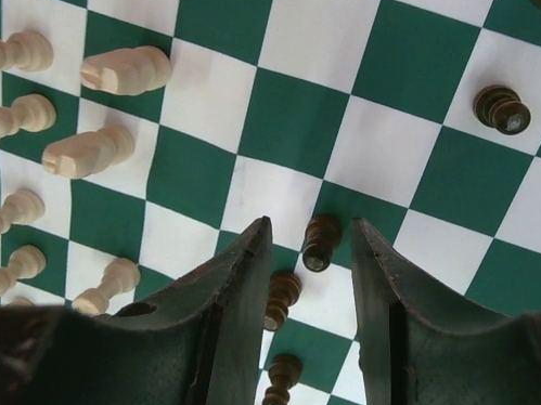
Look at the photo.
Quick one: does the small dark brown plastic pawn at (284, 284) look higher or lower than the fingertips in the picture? Lower.
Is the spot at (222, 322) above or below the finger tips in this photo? Below.
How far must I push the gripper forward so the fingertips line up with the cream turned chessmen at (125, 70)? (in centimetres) 3.6
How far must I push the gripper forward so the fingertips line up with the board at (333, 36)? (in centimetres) 5.8
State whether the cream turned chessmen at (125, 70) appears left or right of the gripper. left
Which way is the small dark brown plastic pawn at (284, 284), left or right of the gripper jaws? left
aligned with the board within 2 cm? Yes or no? No.
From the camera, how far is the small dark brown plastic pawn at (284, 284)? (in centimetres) 18.9
